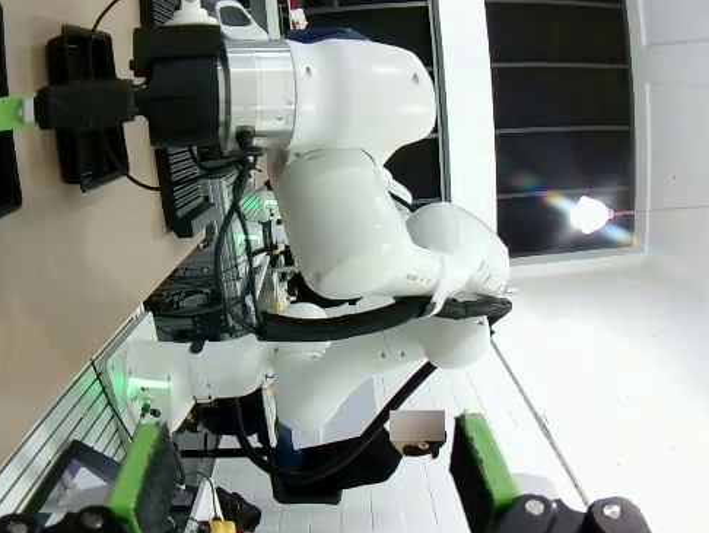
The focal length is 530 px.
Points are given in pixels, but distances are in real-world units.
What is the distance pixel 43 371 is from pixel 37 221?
152 millimetres

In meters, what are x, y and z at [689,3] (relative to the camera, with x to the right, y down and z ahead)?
(3.459, -2.624, 4.107)

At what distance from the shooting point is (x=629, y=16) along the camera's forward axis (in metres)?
5.051

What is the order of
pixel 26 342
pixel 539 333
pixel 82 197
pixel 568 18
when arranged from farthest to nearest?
pixel 568 18, pixel 539 333, pixel 82 197, pixel 26 342

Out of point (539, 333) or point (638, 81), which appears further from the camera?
point (638, 81)

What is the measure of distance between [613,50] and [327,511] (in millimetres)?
5608

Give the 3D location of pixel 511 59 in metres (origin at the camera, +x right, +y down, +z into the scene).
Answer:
(1.762, -2.271, 5.353)

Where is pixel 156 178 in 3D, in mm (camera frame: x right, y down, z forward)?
(-333, -149, 840)

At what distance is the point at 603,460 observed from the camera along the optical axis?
308.5cm

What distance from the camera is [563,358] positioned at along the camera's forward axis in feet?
14.043

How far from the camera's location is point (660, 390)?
11.811ft

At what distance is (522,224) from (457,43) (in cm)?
218.6

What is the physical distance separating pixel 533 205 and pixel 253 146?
19.489ft

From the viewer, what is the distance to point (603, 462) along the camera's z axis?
3071 mm

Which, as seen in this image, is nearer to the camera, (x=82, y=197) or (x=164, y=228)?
(x=82, y=197)

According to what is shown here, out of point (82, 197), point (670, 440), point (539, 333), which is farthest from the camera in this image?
point (539, 333)

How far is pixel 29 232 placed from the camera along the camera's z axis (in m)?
0.448

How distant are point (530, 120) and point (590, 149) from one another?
83.3 centimetres

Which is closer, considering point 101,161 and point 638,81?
point 101,161

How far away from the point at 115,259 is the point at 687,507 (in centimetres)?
334.3

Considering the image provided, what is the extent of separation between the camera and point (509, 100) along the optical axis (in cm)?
549.7

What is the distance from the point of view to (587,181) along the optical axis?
5788 millimetres

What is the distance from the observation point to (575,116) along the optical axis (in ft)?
18.181
